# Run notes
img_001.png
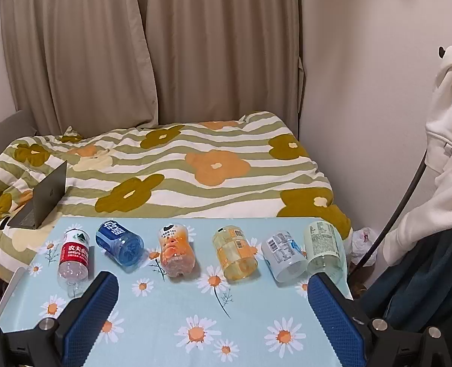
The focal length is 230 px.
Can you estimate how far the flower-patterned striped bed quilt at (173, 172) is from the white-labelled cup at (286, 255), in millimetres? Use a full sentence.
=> The actual distance between the white-labelled cup at (286, 255) and the flower-patterned striped bed quilt at (173, 172) is close to 691 mm.
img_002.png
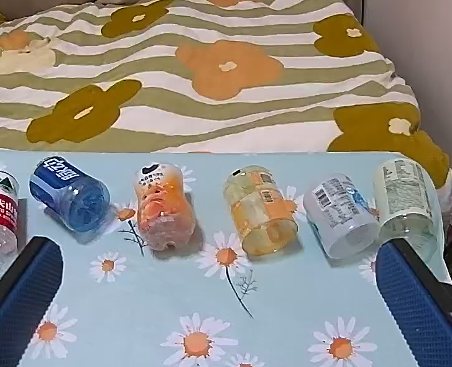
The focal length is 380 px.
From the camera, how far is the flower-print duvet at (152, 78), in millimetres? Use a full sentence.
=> The image puts the flower-print duvet at (152, 78) at a depth of 911 mm.
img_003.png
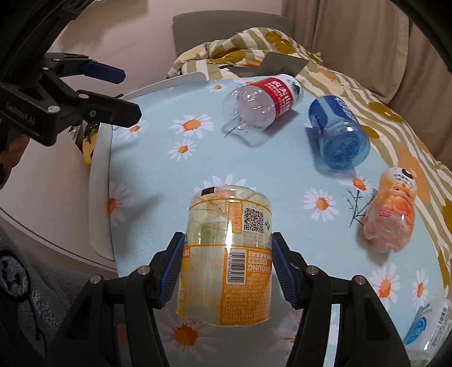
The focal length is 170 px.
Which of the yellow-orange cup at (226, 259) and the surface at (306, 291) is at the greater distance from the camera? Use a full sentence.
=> Comparing the yellow-orange cup at (226, 259) with the surface at (306, 291), the object at greater depth is the yellow-orange cup at (226, 259).
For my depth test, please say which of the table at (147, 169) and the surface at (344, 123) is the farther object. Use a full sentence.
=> Of the table at (147, 169) and the surface at (344, 123), the camera is farther from the table at (147, 169).
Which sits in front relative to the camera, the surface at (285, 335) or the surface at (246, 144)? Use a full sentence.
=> In the depth comparison of the surface at (285, 335) and the surface at (246, 144), the closer one is the surface at (285, 335).
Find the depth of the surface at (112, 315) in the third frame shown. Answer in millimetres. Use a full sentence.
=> Relative to the camera, the surface at (112, 315) in the third frame shown sits at a depth of 49 mm.
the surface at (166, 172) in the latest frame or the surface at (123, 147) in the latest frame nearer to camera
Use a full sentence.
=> Between the surface at (123, 147) in the latest frame and the surface at (166, 172) in the latest frame, the nearer to the camera turns out to be the surface at (166, 172) in the latest frame.
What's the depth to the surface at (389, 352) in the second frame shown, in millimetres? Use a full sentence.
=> The surface at (389, 352) in the second frame shown lies at roughly 318 mm from the camera.
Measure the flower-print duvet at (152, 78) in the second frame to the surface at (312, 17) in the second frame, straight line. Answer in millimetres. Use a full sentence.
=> Going straight from the flower-print duvet at (152, 78) in the second frame to the surface at (312, 17) in the second frame covers 608 mm.
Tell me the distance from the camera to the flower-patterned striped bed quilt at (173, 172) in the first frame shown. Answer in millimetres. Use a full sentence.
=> The image puts the flower-patterned striped bed quilt at (173, 172) in the first frame shown at a depth of 943 mm.
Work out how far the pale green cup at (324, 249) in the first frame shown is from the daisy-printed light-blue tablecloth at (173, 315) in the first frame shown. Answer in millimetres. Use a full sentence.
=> The estimated distance from the daisy-printed light-blue tablecloth at (173, 315) in the first frame shown to the pale green cup at (324, 249) in the first frame shown is 273 mm.
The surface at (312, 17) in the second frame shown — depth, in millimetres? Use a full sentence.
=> The distance from the camera to the surface at (312, 17) in the second frame shown is 1160 mm.
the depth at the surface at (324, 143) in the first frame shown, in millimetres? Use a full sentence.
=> Relative to the camera, the surface at (324, 143) in the first frame shown sits at a depth of 1204 mm.
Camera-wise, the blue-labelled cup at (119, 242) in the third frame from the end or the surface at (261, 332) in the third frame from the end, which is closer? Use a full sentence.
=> From the camera's viewpoint, the closer of the blue-labelled cup at (119, 242) in the third frame from the end and the surface at (261, 332) in the third frame from the end is the surface at (261, 332) in the third frame from the end.
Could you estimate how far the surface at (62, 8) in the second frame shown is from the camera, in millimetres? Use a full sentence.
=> The camera is separated from the surface at (62, 8) in the second frame shown by 1358 mm.
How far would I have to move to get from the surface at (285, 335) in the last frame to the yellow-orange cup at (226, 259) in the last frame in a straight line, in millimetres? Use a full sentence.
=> The yellow-orange cup at (226, 259) in the last frame lies at a distance from the surface at (285, 335) in the last frame of about 95 mm.
